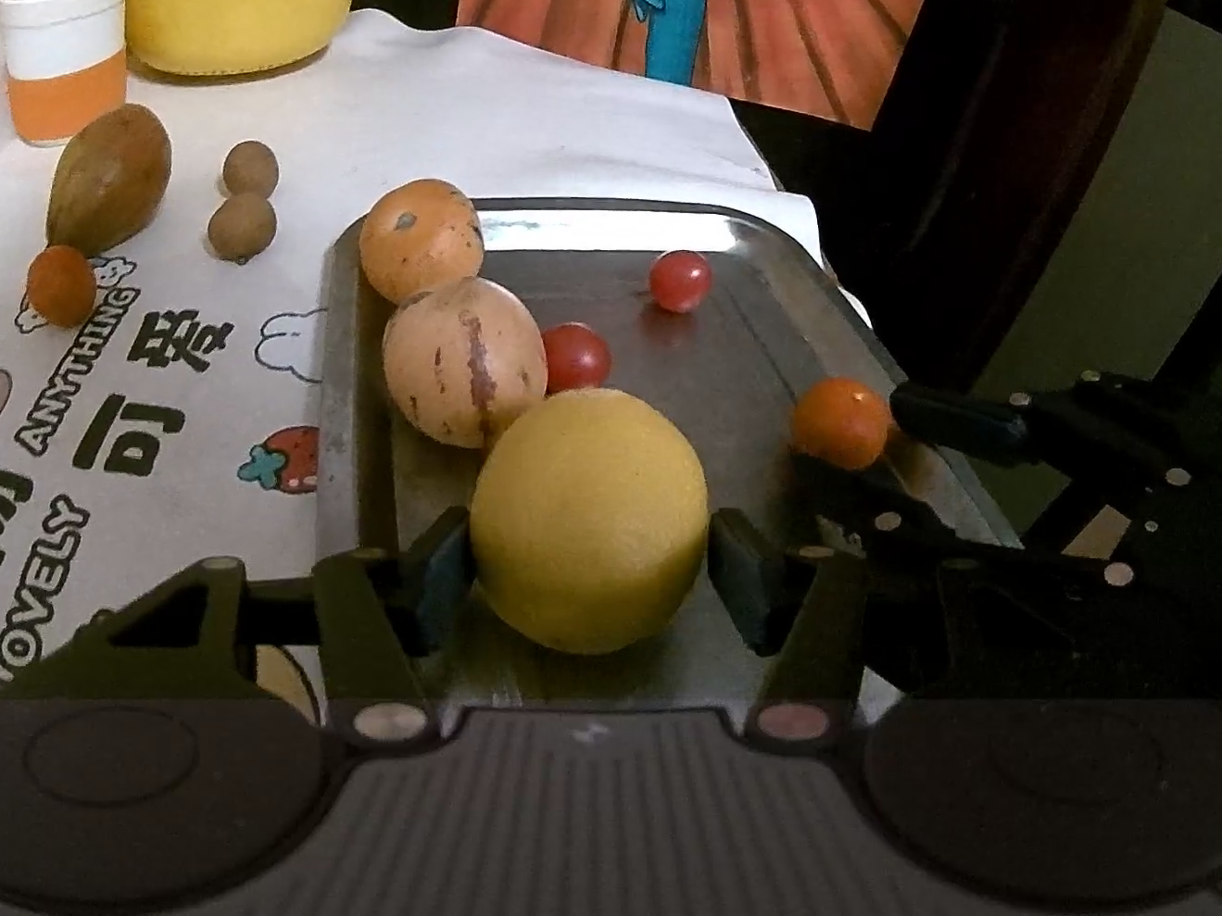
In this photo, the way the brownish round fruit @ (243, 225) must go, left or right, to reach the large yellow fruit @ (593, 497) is right.
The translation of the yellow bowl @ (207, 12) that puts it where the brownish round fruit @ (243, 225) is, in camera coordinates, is 9.7 cm to the right, 15.8 cm down and 8.9 cm back.
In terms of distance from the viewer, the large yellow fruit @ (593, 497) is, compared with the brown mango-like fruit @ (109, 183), closer.
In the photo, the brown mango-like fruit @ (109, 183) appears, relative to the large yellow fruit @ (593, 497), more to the left.
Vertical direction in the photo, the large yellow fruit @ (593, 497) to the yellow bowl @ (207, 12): up.
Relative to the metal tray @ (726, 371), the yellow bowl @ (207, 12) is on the left in the image.
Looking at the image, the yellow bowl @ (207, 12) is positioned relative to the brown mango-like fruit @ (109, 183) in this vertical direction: up.
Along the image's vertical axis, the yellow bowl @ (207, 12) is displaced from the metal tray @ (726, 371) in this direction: up.
